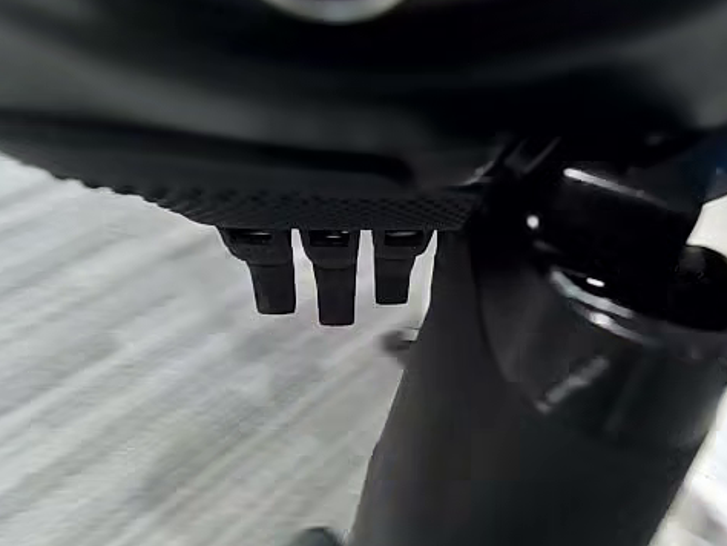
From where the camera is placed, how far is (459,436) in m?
0.08

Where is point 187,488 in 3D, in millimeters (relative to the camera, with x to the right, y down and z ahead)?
(-207, 256, 567)

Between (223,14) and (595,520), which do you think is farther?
(595,520)

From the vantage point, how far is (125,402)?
0.60 meters

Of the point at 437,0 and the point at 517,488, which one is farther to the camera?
the point at 517,488

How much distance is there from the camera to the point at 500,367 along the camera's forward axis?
73mm

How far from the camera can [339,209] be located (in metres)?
0.07

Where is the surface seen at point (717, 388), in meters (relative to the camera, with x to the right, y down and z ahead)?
(0.052, 0.017, 0.065)

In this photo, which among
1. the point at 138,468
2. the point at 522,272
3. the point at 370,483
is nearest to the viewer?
the point at 522,272

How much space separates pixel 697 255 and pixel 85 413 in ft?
2.22

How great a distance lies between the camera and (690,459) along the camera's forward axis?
71mm

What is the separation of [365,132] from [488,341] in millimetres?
38

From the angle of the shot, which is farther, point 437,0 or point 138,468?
point 138,468

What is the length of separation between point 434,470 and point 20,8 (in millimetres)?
87

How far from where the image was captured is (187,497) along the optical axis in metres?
0.56

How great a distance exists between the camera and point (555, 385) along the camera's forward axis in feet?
0.22

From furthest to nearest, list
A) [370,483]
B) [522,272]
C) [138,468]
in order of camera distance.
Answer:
1. [138,468]
2. [370,483]
3. [522,272]

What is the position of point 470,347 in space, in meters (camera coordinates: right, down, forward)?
(0.018, 0.013, 0.078)

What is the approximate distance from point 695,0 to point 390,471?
9.2cm

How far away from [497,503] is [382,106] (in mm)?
67

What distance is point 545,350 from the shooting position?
0.221ft

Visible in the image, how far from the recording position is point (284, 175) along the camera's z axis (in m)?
0.07
